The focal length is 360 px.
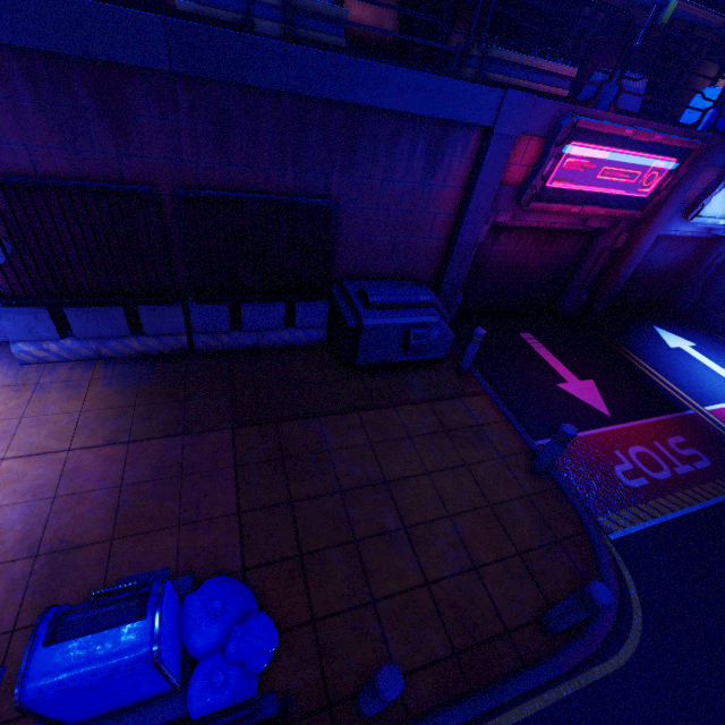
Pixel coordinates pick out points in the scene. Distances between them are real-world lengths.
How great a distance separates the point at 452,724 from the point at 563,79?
9434 millimetres

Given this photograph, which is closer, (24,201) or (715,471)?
(24,201)

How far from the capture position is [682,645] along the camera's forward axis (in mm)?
4516

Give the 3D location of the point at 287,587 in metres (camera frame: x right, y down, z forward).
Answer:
(-0.85, 2.55, 4.11)

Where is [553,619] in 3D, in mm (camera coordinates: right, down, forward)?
(2139, 2875, 4062)

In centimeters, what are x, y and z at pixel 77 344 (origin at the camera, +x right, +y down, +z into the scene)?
(-469, -29, 597)

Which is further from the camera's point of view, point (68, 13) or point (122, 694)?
point (68, 13)

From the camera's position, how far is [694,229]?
10555 mm

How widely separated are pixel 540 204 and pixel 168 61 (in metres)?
6.60

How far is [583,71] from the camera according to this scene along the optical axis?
40.2 ft

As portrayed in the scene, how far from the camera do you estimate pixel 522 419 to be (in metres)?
7.14

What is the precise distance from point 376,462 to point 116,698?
12.0 feet

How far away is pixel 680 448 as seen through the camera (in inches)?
287

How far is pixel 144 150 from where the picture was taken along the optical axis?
5.08 m

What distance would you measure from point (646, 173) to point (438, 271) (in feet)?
15.1

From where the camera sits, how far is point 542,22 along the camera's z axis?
10.9 m

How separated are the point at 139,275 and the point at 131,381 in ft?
5.88

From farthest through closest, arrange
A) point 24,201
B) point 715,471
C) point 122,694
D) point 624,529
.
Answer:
point 715,471 → point 624,529 → point 24,201 → point 122,694

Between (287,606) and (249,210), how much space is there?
5.70m

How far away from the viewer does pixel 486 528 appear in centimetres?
506

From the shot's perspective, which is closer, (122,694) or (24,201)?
(122,694)

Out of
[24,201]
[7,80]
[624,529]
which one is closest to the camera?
[7,80]

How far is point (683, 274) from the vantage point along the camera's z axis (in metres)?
12.1
